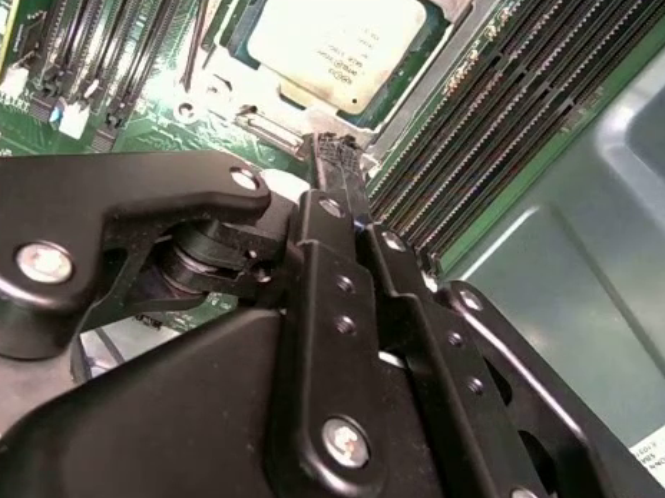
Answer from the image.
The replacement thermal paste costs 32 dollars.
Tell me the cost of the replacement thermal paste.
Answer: The replacement thermal paste costs 32 dollars.
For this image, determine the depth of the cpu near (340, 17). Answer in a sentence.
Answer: From where the picture was taken, the cpu near (340, 17) is about 168 millimetres away.
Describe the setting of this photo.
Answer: This is the inside of an opened computer or server, with a green circuit board and a metal chassis.
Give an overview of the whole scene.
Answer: A black mechanical gripper reaches over a green motherboard inside a computer or server. A processor with a silver metal lid sits in its socket near the top, with long dark memory slots on both sides. Bare grey metal of the chassis is visible on the right.
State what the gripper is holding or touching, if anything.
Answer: The gripper's closed tips are at the edge of the processor socket, and no object can be clearly seen held between them.
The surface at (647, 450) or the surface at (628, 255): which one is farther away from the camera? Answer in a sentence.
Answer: In this photo, of the surface at (647, 450) and the surface at (628, 255), the more distant one is the surface at (628, 255).
